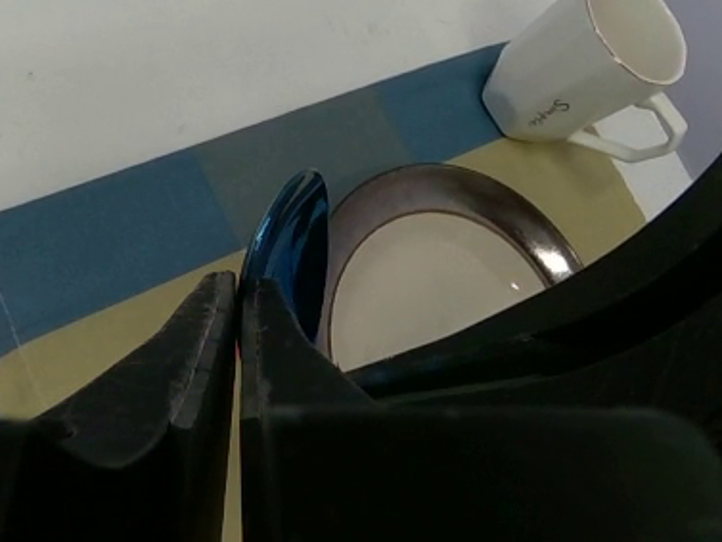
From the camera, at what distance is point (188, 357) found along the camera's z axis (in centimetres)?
9.8

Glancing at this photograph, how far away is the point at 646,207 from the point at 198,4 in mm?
369

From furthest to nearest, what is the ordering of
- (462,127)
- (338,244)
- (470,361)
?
(462,127) > (338,244) > (470,361)

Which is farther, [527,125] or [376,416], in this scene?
[527,125]

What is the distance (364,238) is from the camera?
0.428 m

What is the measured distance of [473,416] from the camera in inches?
1.42

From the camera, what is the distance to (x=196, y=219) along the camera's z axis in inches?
15.33

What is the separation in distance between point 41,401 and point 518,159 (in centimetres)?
35.2

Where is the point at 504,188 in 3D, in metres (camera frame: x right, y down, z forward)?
(0.088, -0.052, 0.477)

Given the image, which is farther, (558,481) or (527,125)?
(527,125)

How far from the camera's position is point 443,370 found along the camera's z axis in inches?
6.33

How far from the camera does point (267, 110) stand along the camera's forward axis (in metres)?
0.438

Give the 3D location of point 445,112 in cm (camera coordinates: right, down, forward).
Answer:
(5.6, -10.8, 50.9)

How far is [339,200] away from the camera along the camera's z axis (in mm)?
442

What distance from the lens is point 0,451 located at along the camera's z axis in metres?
0.032

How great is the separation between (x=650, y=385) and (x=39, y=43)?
1.190ft

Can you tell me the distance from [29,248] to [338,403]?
0.299 meters

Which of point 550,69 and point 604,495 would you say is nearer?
point 604,495

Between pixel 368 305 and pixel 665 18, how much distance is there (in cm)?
26.8

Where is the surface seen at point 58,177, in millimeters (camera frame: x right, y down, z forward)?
(-152, -47, 359)

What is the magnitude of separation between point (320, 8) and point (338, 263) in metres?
0.186

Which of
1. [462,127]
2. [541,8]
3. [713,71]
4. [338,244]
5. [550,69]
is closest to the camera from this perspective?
[338,244]

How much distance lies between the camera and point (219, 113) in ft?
1.377
